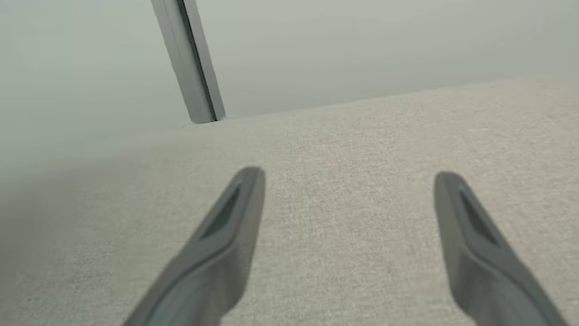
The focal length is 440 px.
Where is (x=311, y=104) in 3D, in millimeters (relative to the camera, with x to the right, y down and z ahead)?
(40, -104, 768)

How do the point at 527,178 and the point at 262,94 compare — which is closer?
the point at 527,178

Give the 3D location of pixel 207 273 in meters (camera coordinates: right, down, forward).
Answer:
(-0.014, 0.019, 0.079)

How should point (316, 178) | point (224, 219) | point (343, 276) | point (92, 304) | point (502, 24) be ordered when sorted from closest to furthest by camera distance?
point (224, 219) < point (343, 276) < point (92, 304) < point (316, 178) < point (502, 24)

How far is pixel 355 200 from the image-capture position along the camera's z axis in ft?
0.984

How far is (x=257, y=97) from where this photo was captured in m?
0.772

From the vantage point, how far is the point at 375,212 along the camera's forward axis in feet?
0.932

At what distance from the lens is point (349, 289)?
0.235 metres

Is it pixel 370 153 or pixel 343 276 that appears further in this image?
pixel 370 153

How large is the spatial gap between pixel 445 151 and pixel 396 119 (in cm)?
8.5

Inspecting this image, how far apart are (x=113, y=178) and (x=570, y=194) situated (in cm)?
36.3

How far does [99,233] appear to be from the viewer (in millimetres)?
324

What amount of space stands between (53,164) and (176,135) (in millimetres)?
117

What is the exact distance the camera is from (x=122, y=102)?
0.784 metres

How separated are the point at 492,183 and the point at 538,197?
32 mm

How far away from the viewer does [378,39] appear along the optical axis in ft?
2.303

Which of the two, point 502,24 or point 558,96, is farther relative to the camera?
point 502,24

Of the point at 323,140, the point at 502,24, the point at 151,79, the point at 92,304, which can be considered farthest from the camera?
the point at 151,79

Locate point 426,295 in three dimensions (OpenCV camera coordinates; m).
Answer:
(0.072, 0.070, 0.222)

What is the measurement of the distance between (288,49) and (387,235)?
518mm

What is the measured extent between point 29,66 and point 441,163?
709mm

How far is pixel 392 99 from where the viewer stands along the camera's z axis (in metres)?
0.468

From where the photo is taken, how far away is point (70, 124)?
0.809m
